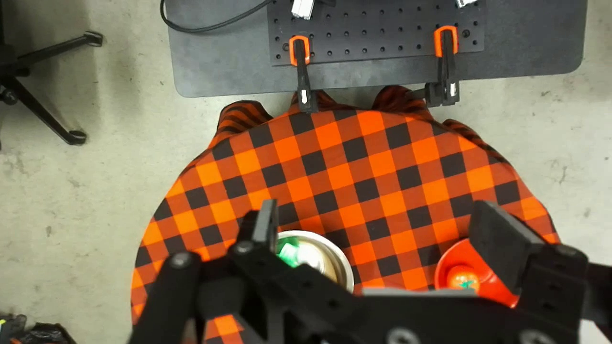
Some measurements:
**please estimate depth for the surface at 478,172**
64.0 cm

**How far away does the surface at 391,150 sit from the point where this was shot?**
64.6 cm

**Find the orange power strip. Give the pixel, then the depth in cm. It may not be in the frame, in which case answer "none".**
none

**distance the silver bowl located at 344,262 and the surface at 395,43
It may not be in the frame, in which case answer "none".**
36.6 cm

